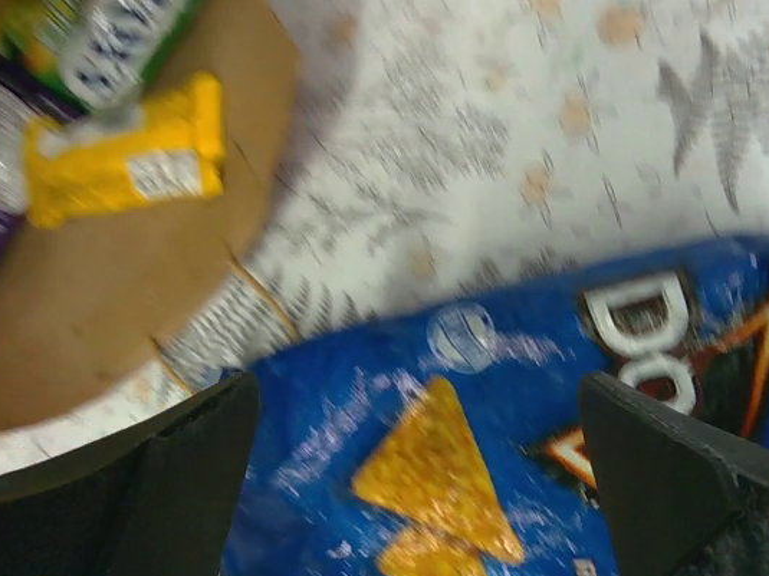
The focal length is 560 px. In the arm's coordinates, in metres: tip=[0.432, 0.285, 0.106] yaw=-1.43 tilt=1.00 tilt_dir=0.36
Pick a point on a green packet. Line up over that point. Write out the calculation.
Green packet: at (114, 9)
Going straight down, the gripper lands at: (481, 374)
Gap right in the image ≈ -0.189 m
Gap up in the image ≈ 0.189 m
Image right, in the arm's axes = (cos(yaw), sin(yaw)) = (cos(-1.43), sin(-1.43)) = (0.140, -0.990)
Image up, in the arm's axes = (-sin(yaw), cos(yaw)) = (0.990, 0.140)
Move = gap right × image right + gap up × image up = -0.189 × (0.140, -0.990) + 0.189 × (0.990, 0.140) = (0.161, 0.214) m
New position = tip + move = (0.432, 0.285) + (0.161, 0.214) = (0.593, 0.499) m
Length of the move = √(0.161² + 0.214²) = 0.268 m
Lined up already (within 0.02 m)? 0.268 ≥ 0.02, so no
